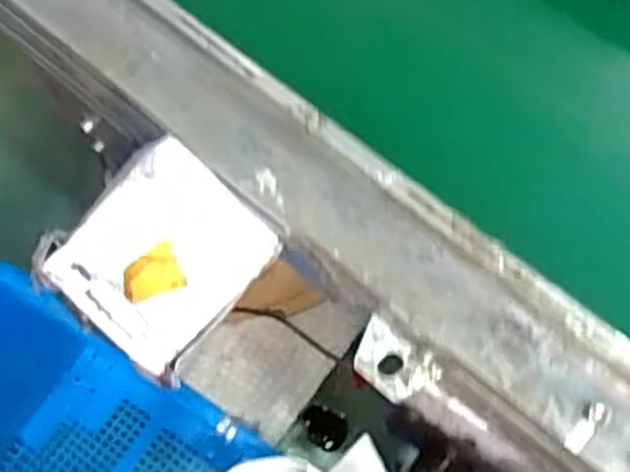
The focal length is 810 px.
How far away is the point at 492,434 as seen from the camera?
49.4 cm

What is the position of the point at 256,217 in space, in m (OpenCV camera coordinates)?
(-0.036, -0.010, 0.479)

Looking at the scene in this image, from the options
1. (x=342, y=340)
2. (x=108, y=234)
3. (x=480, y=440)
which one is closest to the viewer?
(x=108, y=234)

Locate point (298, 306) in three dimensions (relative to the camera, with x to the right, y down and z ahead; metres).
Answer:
(-0.027, 0.103, 1.178)

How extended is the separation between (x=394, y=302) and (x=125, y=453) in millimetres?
903

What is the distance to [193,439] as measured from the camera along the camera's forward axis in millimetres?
1209

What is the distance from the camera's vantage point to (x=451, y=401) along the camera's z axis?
0.49m

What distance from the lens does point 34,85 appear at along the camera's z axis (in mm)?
1375

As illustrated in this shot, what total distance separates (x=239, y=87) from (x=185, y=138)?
0.04m

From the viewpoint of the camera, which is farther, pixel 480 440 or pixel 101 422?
pixel 101 422

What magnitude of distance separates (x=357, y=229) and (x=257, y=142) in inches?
3.00

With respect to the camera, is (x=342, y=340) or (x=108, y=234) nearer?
(x=108, y=234)

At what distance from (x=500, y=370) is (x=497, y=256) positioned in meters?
0.07

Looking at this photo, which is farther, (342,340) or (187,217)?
(342,340)

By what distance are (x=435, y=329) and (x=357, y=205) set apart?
0.263 ft

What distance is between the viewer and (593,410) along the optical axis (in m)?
0.41

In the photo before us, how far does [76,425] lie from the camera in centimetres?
121.7

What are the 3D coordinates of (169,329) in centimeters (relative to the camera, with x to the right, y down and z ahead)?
(-8.7, 5.6, 46.9)

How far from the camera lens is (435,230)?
39.5 cm

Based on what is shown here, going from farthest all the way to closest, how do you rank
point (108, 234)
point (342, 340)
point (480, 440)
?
1. point (342, 340)
2. point (480, 440)
3. point (108, 234)

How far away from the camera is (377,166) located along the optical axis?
403 millimetres

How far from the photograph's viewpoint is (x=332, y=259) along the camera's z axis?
1.440 feet
